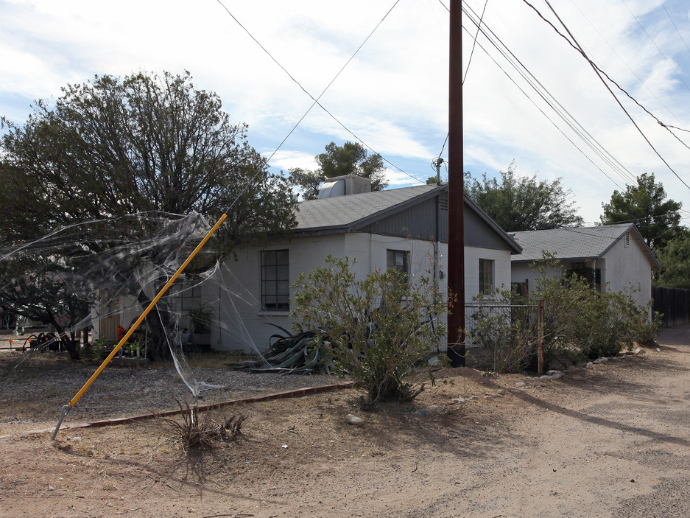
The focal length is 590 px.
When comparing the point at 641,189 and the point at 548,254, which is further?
the point at 641,189

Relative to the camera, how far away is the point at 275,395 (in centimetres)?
828

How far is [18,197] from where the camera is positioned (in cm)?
1112

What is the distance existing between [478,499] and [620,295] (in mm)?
11222

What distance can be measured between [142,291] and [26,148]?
3955 mm

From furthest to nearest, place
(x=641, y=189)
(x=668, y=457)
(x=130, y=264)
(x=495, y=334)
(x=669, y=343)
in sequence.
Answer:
(x=641, y=189), (x=669, y=343), (x=495, y=334), (x=130, y=264), (x=668, y=457)

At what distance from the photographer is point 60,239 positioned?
35.0 feet

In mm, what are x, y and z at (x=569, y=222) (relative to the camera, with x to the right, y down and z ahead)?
(16475, -2646, 43495)

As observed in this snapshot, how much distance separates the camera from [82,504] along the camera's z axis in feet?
14.8

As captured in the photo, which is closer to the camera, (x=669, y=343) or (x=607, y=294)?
(x=607, y=294)

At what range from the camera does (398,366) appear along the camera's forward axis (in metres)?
7.88

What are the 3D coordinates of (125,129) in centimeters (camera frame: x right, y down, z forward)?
(-443, -261, 1194)

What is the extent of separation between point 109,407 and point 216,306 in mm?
7237

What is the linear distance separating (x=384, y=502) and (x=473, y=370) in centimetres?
634

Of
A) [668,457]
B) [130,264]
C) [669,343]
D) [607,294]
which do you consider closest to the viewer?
[668,457]

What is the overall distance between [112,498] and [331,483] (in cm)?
182

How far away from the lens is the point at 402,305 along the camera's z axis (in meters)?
8.12

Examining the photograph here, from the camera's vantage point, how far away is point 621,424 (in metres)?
7.61

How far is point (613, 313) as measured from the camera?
46.2ft

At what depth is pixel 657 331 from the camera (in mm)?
17255

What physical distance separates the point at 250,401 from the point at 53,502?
11.7 ft

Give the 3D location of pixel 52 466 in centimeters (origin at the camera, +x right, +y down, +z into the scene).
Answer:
(-253, 180, 513)

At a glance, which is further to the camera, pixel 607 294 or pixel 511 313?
pixel 607 294
